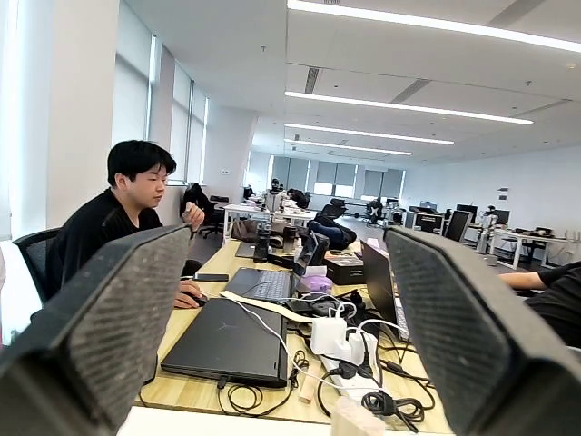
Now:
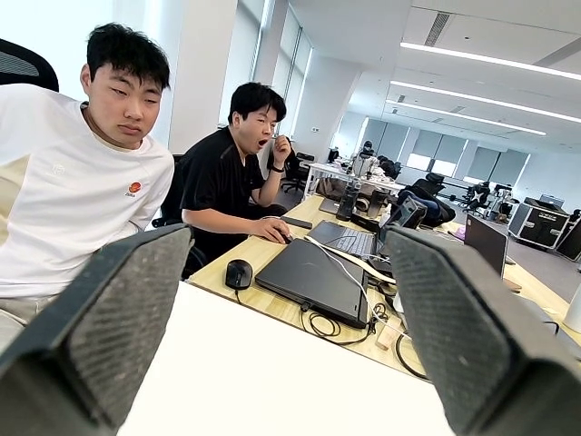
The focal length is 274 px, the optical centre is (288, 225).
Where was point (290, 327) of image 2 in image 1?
[207, 415]
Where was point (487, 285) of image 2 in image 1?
on the gripper
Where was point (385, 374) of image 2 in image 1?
[309, 434]
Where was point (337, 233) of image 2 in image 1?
[255, 280]
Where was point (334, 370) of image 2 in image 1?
out of view
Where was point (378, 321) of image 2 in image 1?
[298, 371]
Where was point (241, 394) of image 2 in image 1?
out of view
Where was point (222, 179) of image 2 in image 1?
hidden
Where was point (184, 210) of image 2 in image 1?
hidden
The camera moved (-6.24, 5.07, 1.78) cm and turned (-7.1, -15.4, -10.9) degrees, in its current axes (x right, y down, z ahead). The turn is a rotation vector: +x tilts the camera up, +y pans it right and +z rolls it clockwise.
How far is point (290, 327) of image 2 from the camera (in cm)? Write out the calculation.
Same point in image 1: (207, 415)
Lens distortion: small
With the camera's turn undone = (207, 415) rotated by (7.1, 15.4, 10.9) degrees = (258, 351)
Disparity in x = 258 - 290 = -32 px
Pixels from centre = 258 - 288 = -30 px
Depth = (focal length * move right - pixels from centre * move ahead) / disparity = (274 * (-6.24) - (-30) * 1.78) / (-32) = (-1709.76 - (-53.4)) / (-32) = -1656.36 / (-32) = 51.8 cm
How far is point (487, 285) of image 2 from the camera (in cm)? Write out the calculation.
Same point in image 1: it moves with the camera, so can't triangulate
Estimated depth ≈ 5.8 cm
